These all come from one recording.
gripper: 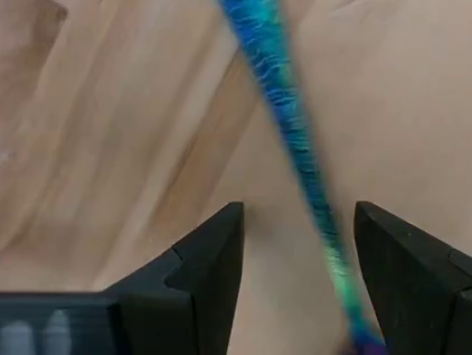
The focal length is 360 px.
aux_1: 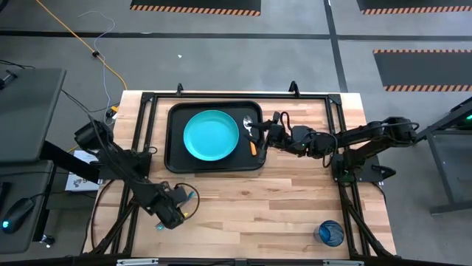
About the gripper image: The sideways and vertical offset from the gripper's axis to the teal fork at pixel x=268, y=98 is 0.011 m to the left and 0.034 m up.
